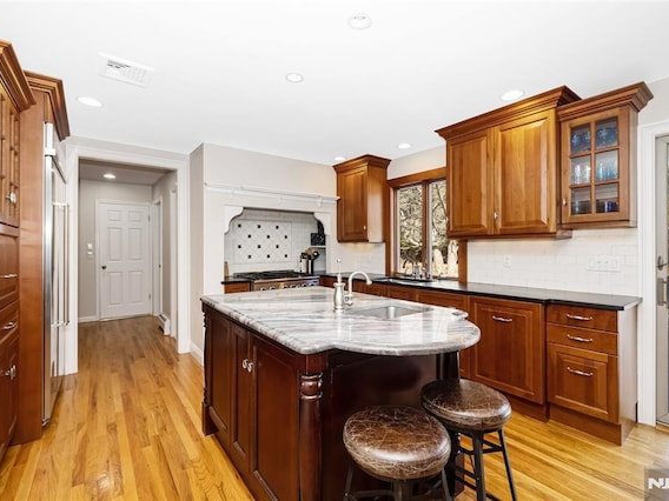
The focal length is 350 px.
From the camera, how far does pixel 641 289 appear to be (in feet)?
8.23

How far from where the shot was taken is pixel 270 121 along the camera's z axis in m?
3.33

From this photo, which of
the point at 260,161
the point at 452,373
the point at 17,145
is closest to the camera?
the point at 452,373

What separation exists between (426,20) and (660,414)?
3103 mm

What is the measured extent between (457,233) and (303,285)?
6.68 feet

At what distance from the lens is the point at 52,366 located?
274 centimetres

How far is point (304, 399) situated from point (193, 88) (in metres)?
2.43

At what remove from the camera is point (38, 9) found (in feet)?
6.00

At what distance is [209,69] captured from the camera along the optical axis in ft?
7.83

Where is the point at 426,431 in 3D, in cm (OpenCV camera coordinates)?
(34, 66, 127)

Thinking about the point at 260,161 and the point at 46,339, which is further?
the point at 260,161

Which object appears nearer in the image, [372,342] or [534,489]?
[372,342]

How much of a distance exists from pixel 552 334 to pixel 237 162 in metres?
3.63

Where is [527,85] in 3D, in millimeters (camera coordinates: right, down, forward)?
(1441, -1235, 2568)

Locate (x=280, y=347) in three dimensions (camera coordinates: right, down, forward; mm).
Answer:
(-227, 415, 1493)

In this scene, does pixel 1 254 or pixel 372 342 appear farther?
pixel 1 254

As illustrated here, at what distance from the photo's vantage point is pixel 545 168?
273 cm

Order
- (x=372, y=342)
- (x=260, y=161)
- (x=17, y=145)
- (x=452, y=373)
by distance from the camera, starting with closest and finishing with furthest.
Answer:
1. (x=372, y=342)
2. (x=452, y=373)
3. (x=17, y=145)
4. (x=260, y=161)

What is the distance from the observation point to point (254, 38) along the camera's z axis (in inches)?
79.4

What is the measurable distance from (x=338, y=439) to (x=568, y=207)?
246 centimetres

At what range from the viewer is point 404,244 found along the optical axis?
4708mm

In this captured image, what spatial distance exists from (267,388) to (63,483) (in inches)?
54.6

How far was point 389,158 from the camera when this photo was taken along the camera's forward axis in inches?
187
